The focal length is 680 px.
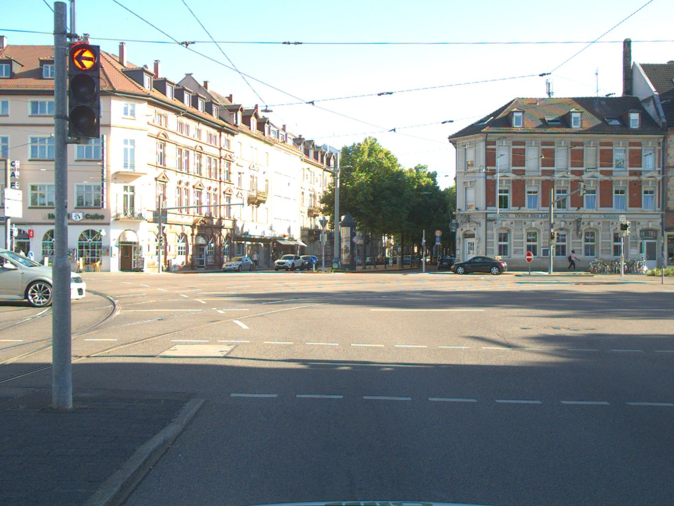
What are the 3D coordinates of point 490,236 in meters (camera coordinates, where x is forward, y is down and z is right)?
(57.74, -1.34, 13.07)

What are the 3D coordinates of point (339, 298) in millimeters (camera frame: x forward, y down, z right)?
(20230, 1287, 83)

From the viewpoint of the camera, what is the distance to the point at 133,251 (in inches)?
2316

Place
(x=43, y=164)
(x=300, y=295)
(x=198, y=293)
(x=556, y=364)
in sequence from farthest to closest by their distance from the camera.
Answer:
(x=43, y=164), (x=198, y=293), (x=300, y=295), (x=556, y=364)

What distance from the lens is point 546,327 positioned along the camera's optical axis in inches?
532

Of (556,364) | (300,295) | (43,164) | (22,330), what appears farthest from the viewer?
(43,164)

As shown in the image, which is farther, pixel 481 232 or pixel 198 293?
pixel 481 232

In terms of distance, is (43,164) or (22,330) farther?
(43,164)

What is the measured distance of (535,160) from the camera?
57878mm

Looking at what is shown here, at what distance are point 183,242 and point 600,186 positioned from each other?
127 ft

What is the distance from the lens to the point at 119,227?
189 feet

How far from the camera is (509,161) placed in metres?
57.9

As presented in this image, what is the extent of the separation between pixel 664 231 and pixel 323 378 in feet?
188

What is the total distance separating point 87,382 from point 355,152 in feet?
204

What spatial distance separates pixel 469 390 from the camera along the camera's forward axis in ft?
24.7

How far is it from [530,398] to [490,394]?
43cm

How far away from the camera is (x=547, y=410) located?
21.9 feet

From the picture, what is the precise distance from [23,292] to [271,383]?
11979mm

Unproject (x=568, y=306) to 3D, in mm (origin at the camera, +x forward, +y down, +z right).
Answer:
(18160, 1371, 6194)

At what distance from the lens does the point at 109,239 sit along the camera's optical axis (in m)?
57.4

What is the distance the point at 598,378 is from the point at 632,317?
8089 millimetres

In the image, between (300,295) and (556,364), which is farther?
(300,295)

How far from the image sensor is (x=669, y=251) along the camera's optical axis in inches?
2298
